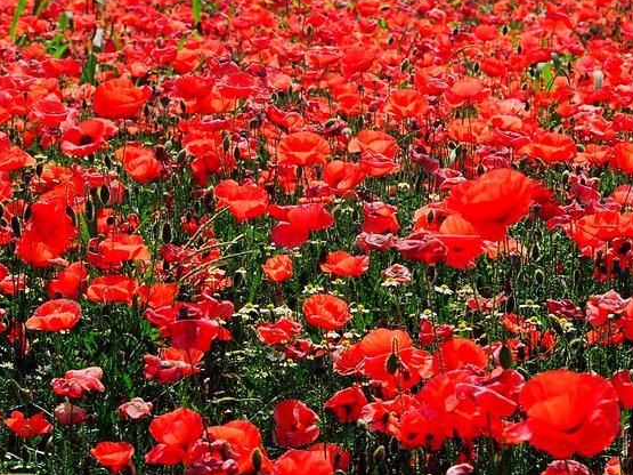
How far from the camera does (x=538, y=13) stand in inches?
335

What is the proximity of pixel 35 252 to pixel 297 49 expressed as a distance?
128 inches

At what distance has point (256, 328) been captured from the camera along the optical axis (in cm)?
303

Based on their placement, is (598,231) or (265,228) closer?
(598,231)

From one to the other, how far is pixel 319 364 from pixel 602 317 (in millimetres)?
749

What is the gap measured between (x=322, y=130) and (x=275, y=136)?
21 centimetres

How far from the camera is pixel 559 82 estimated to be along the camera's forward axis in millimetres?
5388

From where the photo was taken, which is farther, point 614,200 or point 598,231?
point 614,200

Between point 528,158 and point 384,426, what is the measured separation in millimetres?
2190

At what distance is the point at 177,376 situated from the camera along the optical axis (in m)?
2.55

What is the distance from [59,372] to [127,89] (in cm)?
112

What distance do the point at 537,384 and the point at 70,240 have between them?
187cm

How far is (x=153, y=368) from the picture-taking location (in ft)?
8.48

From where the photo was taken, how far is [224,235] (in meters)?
4.16

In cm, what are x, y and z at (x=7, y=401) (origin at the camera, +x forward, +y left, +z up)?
(305, 90, -48)

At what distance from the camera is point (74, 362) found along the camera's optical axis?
3.24 m

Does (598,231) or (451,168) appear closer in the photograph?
(598,231)

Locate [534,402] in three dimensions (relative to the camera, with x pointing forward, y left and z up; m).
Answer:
(1.77, -0.38, -0.29)

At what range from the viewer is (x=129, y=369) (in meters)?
3.21

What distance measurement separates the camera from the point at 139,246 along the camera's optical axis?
3089 mm

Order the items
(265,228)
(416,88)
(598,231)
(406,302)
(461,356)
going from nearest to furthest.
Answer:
(461,356) → (598,231) → (406,302) → (265,228) → (416,88)

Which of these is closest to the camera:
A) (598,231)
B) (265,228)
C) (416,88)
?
(598,231)

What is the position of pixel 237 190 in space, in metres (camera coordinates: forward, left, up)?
(3.36, 0.26, 0.16)
